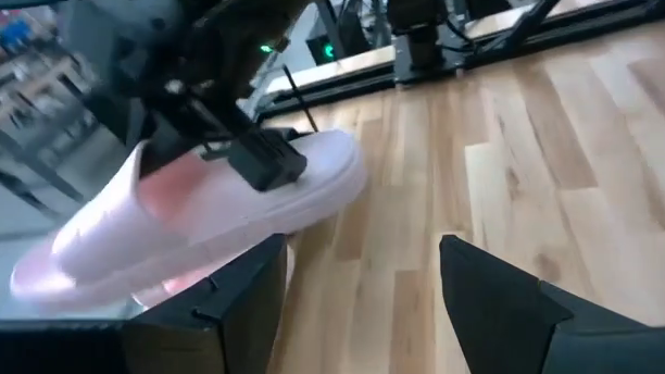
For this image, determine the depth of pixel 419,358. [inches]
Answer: Roughly 13.2 inches
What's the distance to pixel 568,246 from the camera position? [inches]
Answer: Roughly 13.8 inches
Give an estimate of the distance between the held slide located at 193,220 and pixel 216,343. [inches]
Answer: Roughly 7.2 inches
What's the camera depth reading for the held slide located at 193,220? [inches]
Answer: Roughly 8.8 inches
